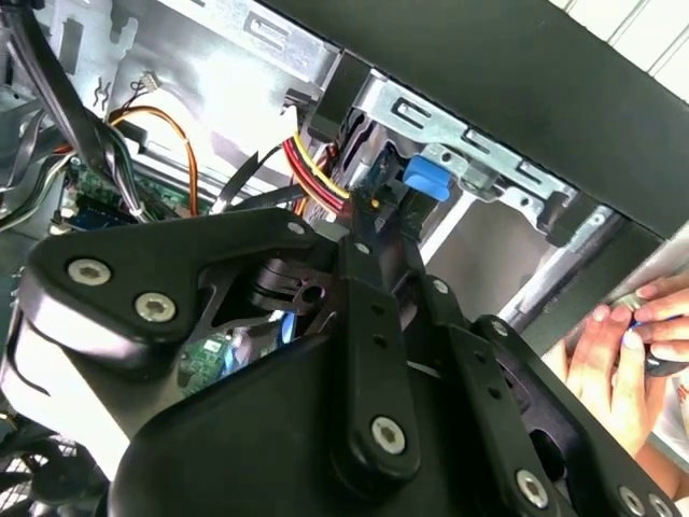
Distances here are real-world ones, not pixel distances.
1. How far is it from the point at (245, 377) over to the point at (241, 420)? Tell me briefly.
About 9 millimetres apart.
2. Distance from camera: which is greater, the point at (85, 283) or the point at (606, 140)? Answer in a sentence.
The farther one is the point at (606, 140).
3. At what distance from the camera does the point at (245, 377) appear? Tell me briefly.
Roughly 71 millimetres from the viewpoint.
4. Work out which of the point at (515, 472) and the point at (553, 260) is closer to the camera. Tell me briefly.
the point at (515, 472)
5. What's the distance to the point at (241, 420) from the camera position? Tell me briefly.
Depth: 63 millimetres.
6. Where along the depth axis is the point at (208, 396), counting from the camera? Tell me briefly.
65 millimetres from the camera.
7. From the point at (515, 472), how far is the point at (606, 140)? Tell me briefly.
About 108 millimetres apart.
